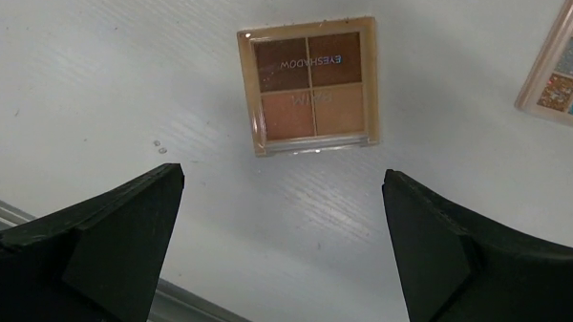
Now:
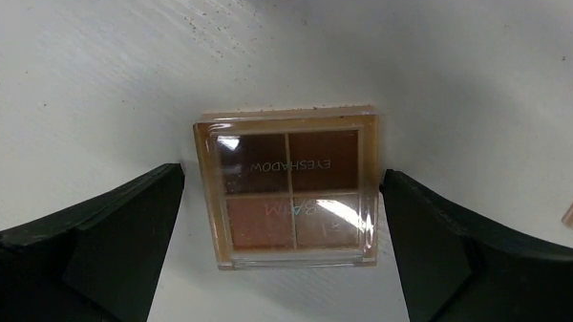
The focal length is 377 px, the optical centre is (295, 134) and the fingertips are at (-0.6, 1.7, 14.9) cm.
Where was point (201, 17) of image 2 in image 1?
out of view
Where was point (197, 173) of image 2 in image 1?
[239, 74]
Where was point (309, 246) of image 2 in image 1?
[326, 132]
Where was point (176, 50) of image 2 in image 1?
out of view
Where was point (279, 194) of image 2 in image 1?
[302, 88]
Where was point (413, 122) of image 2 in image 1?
[400, 26]
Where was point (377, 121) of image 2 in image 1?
[374, 23]
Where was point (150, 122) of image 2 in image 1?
[201, 37]
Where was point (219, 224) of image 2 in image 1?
[256, 116]
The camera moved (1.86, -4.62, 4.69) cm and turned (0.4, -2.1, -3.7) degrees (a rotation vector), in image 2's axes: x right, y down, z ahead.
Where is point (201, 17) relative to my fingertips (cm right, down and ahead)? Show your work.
Match in image 1: out of view, so can't triangulate
Depth ≈ 13.2 cm
Right of the camera = (x − centre x) × depth ÷ focal length = (201 − 295) × 13.2 ÷ 377 = -3.3 cm
Down from the camera = (y − centre y) × depth ÷ focal length = (17 − 134) × 13.2 ÷ 377 = -4.1 cm
Offset = (right, down, depth) − fingertips = (-3.3, -4.1, 13.2) − (-0.6, 1.7, 14.9) = (-2.7, -5.8, -1.7) cm
Would closing now pinch that exact spot? no
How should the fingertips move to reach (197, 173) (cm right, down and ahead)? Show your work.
Match in image 1: (239, 74)
Lens distortion: small
Corrected for the turn = (239, 74) rotated by (-0.4, 2.1, 3.7) degrees = (257, 74)
Shift in y = 74 − 173 = -99 px
Pixels from centre = 74 − 134 = -60 px
Depth = (focal length × move down − pixels from centre × move ahead) ÷ shift = (377 × (-4.62) − (-60) × 4.69) ÷ (-99) = (-1741.74 − (-281.4)) ÷ (-99) = -1460.34 ÷ (-99) = 14.8 cm
Right of the camera = (x − centre x) × depth ÷ focal length = (197 − 295) × 14.8 ÷ 377 = -3.8 cm
Down from the camera = (y − centre y) × depth ÷ focal length = (173 − 134) × 14.8 ÷ 377 = 1.5 cm
Offset = (right, down, depth) − fingertips = (-3.8, 1.5, 14.8) − (-0.6, 1.7, 14.9) = (-3.2, -0.2, -0.1) cm
Would closing now pinch that exact spot? maybe
